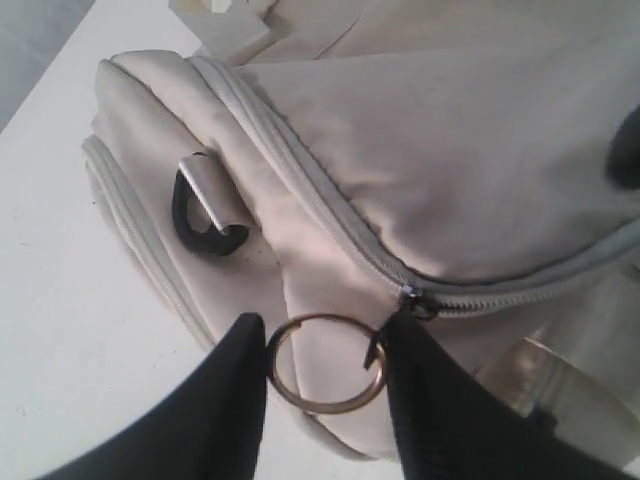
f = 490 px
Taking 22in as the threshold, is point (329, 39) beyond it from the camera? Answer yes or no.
No.
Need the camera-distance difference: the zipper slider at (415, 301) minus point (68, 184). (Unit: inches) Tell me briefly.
Something like -14.1in.
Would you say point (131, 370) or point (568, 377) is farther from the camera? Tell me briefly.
Farther: point (131, 370)
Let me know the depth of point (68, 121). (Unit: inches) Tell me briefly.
Around 20.8in.
